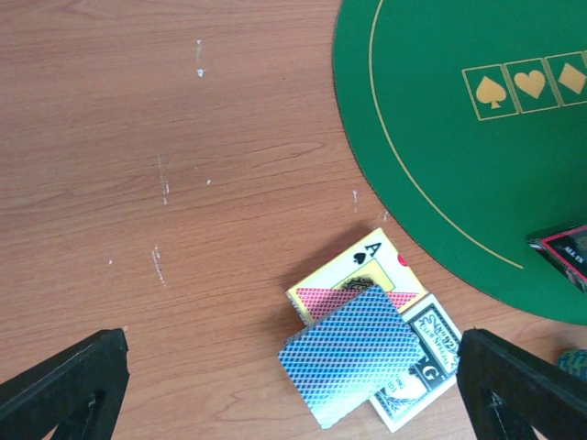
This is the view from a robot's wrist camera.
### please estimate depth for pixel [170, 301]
0.290 m

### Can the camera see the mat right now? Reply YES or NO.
YES

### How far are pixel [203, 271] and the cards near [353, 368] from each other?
0.139 m

